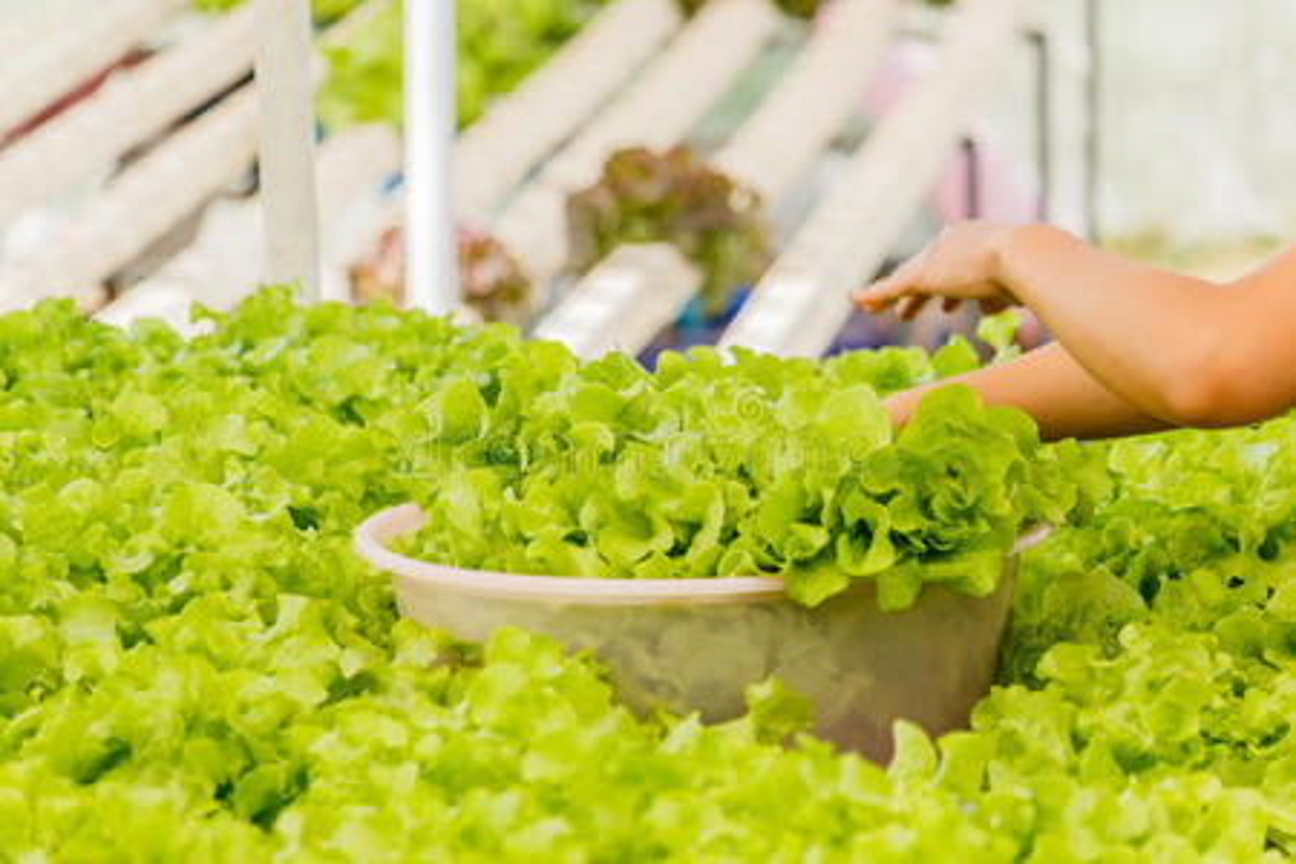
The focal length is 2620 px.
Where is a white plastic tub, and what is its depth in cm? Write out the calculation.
Location: (730, 637)
Endpoints: (355, 545), (989, 678)
Apparent size = √((989 - 355)² + (678 - 545)²) = 648 px
True size ≈ 43.0 cm
Depth = focal length × true size / apparent size = 2620 × 43.0 / 648 = 173.9 cm
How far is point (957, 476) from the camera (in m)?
1.74
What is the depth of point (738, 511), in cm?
175.4
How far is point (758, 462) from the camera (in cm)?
176.7
